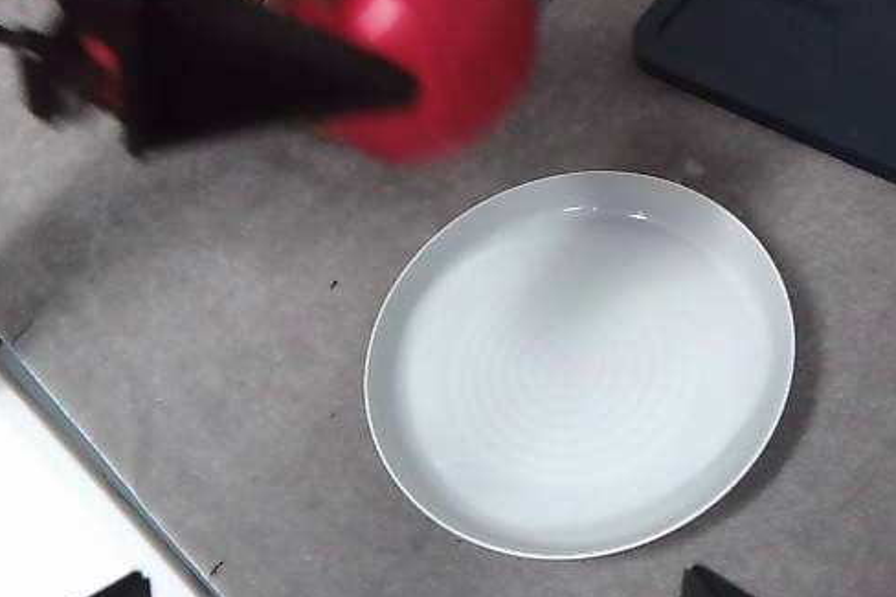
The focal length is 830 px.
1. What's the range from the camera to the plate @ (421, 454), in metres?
0.379 m
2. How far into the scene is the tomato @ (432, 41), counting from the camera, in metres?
0.236 m
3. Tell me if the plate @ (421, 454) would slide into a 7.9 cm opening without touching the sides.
No
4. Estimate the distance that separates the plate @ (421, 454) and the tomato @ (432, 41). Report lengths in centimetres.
19.2 cm
